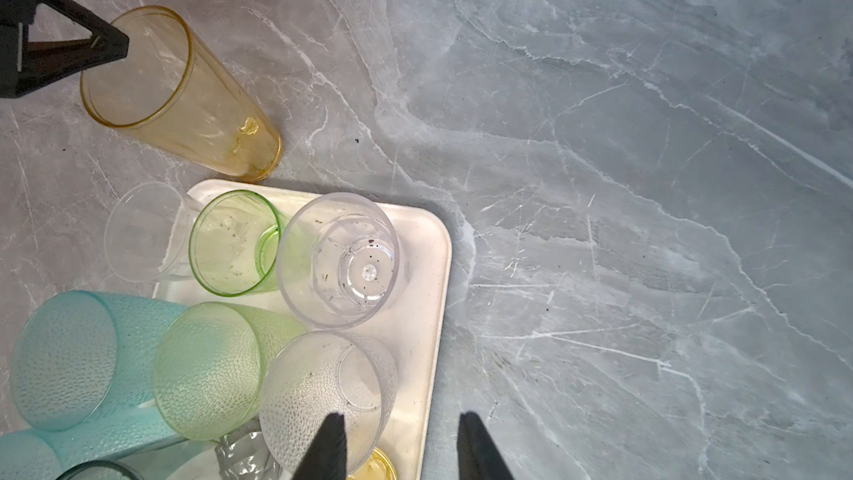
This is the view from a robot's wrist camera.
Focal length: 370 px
how much left or right till im lined up with the pale blue tumbler at x=83, y=354
Report lengths in inches. Round it. Tell me briefly.
Answer: Estimate: 8 in left.
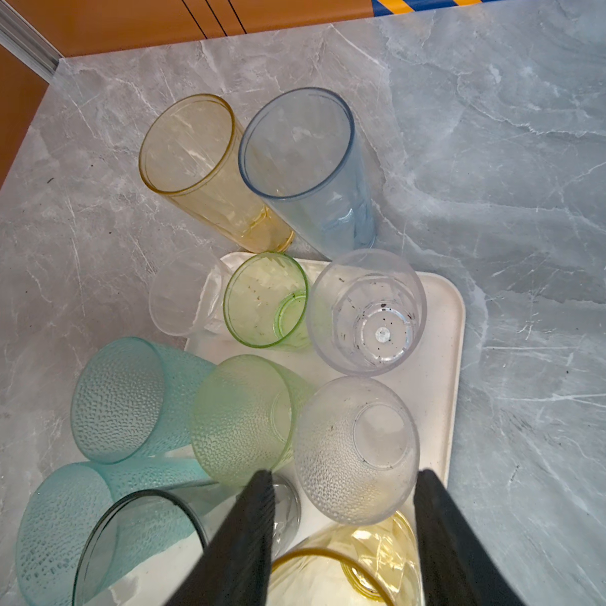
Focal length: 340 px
how much left or right till im lined up with the pale blue tumbler at x=140, y=380
Report lengths in inches. Round it. Tell me briefly.
Answer: Estimate: 6 in left.
